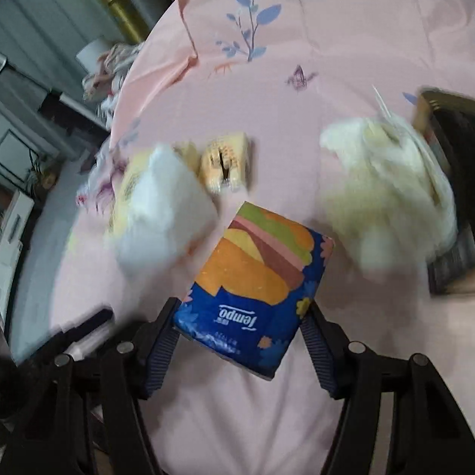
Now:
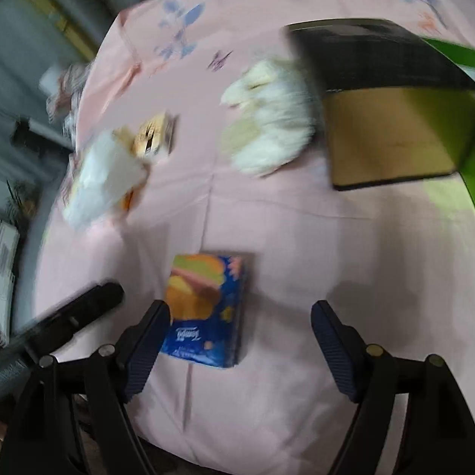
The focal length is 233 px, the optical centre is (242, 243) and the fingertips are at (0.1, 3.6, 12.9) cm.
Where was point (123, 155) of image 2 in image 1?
[192, 187]
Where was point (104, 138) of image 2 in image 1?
[165, 154]
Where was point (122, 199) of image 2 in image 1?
[187, 247]
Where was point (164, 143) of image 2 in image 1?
[243, 178]
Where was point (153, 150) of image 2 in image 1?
[232, 187]
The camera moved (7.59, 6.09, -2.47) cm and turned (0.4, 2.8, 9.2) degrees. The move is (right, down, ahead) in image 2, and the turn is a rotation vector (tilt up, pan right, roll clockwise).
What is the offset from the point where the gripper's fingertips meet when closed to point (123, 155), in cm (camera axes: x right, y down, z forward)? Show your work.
Same point in image 1: (192, 187)
Lens distortion: too large to triangulate
Estimated depth ≈ 23.7 cm
Right of the camera ≈ -14.2 cm
Down from the camera ≈ -10.5 cm
Offset = (right, down, depth) - fingertips = (-14.2, -10.5, 23.7) - (0.1, 3.6, 12.9) = (-14.3, -14.1, 10.8) cm
Would closing now pinch that exact spot? no
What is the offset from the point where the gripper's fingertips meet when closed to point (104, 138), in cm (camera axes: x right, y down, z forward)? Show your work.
Same point in image 1: (165, 154)
Lens distortion: too large to triangulate
Estimated depth ≈ 23.2 cm
Right of the camera ≈ -17.4 cm
Down from the camera ≈ -13.2 cm
Offset = (right, down, depth) - fingertips = (-17.4, -13.2, 23.2) - (0.1, 3.6, 12.9) = (-17.5, -16.8, 10.3) cm
Would closing now pinch that exact spot? no
